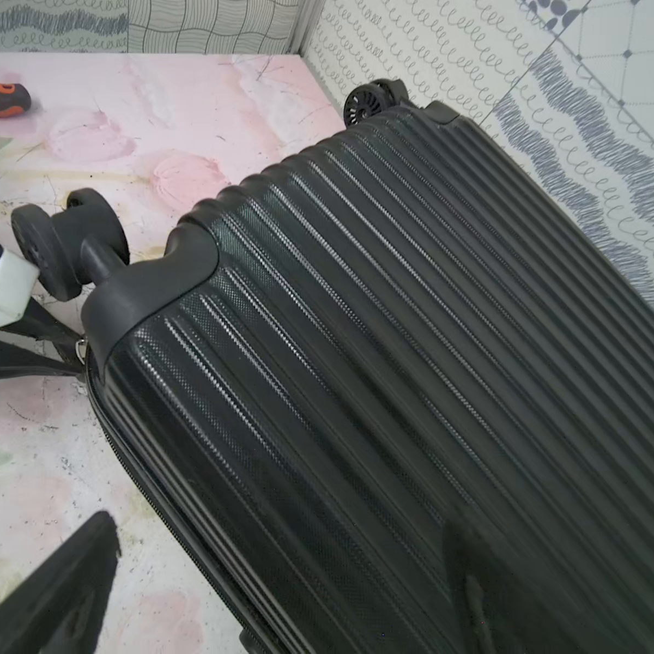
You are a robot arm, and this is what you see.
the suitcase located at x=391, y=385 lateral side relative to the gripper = right
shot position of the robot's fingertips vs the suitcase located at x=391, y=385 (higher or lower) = lower
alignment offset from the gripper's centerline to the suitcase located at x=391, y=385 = right: 58mm, down: 23mm
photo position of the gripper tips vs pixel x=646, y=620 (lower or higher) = higher
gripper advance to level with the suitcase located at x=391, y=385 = 91mm
